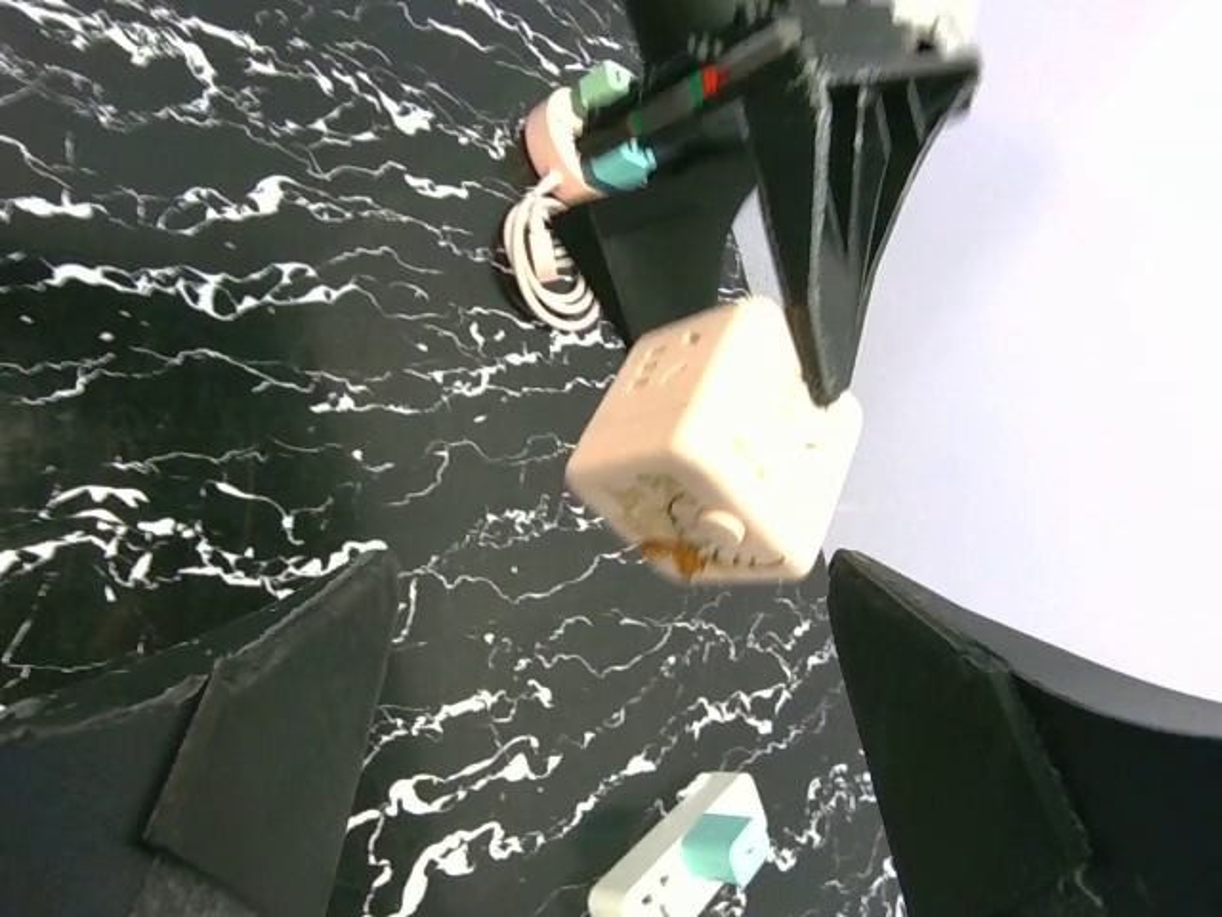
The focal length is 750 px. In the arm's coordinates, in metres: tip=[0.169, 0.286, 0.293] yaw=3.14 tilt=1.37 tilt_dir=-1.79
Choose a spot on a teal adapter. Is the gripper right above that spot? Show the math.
Teal adapter: pixel (722, 854)
Going straight down, the gripper lands at: (169, 689)
Offset right in the image ≈ 0.318 m
Offset up in the image ≈ -0.081 m
Image right, in the arm's axes = (cos(yaw), sin(yaw)) = (cos(3.14), sin(3.14)) = (-1.000, 0.002)
Image up, in the arm's axes = (-sin(yaw), cos(yaw)) = (-0.002, -1.000)
Move = offset right × image right + offset up × image up = 0.318 × (-1.000, 0.002) + (-0.081) × (-0.002, -1.000) = (-0.318, 0.082) m
New position = tip + move = (0.169, 0.286) + (-0.318, 0.082) = (-0.149, 0.368) m
Length of the move = √((-0.318)² + 0.082²) = 0.328 m
Lined up (within 0.02 m)? 0.328 ≥ 0.02, so no
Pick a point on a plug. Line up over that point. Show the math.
Plug: pixel (716, 469)
Going straight down, the gripper lands at: (169, 689)
Offset right in the image ≈ 0.031 m
Offset up in the image ≈ 0.028 m
Image right, in the arm's axes = (cos(yaw), sin(yaw)) = (cos(3.14), sin(3.14)) = (-1.000, 0.002)
Image up, in the arm's axes = (-sin(yaw), cos(yaw)) = (-0.002, -1.000)
Move = offset right × image right + offset up × image up = 0.031 × (-1.000, 0.002) + 0.028 × (-0.002, -1.000) = (-0.031, -0.028) m
New position = tip + move = (0.169, 0.286) + (-0.031, -0.028) = (0.138, 0.258) m
Length of the move = √((-0.031)² + (-0.028)²) = 0.042 m
Already lined up (within 0.02 m)? 0.042 ≥ 0.02, so no
